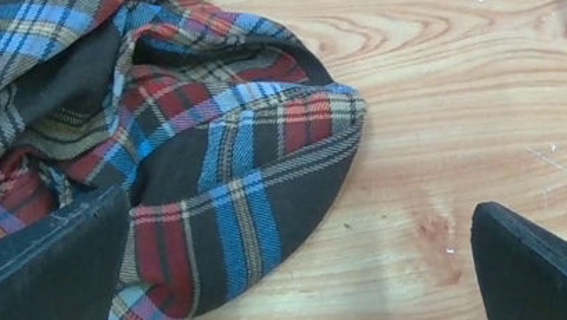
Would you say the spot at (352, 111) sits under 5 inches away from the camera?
No
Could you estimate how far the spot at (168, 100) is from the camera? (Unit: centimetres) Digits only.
22.2
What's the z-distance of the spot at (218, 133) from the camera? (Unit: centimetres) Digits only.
21.9
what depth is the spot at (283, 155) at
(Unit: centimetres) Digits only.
21.1
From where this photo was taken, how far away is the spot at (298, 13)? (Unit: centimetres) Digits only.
27.2
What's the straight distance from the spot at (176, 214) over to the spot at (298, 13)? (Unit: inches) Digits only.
4.4
